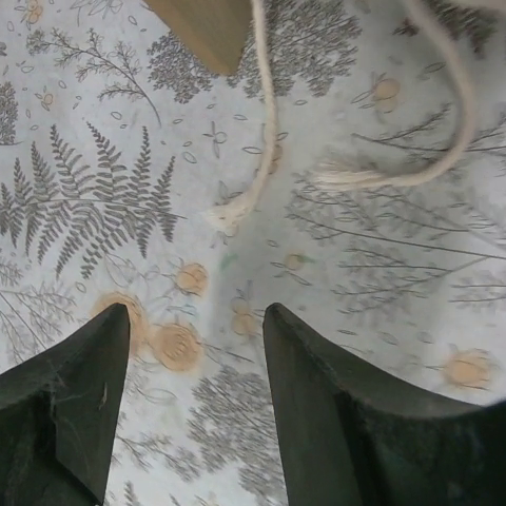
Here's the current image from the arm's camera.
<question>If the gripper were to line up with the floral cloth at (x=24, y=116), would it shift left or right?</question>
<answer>left</answer>
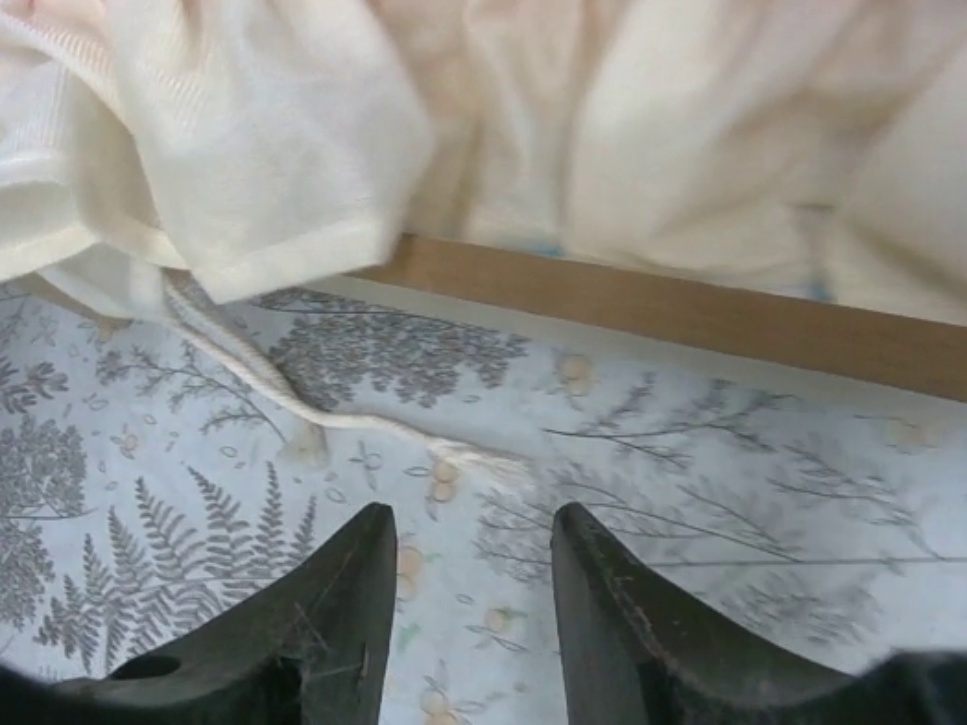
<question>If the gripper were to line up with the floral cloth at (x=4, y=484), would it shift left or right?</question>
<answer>left</answer>
